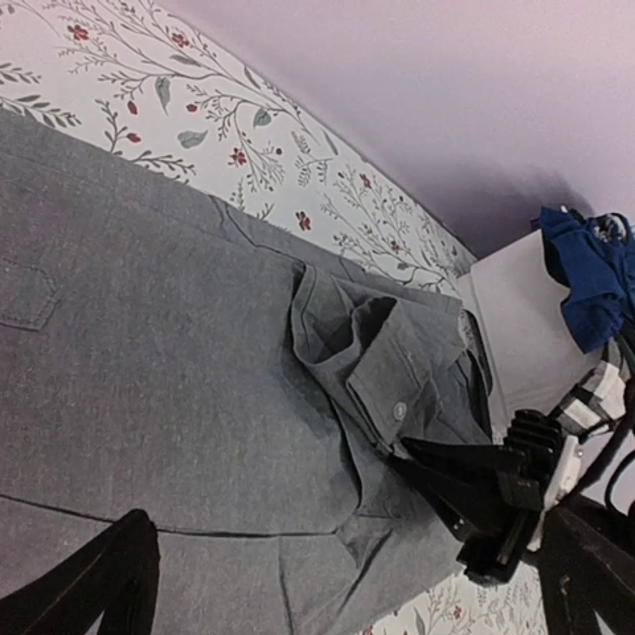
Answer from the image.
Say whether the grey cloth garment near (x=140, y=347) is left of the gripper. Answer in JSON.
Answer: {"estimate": true}
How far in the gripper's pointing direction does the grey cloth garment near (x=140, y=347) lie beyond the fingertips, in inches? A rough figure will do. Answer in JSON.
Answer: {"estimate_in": 4}
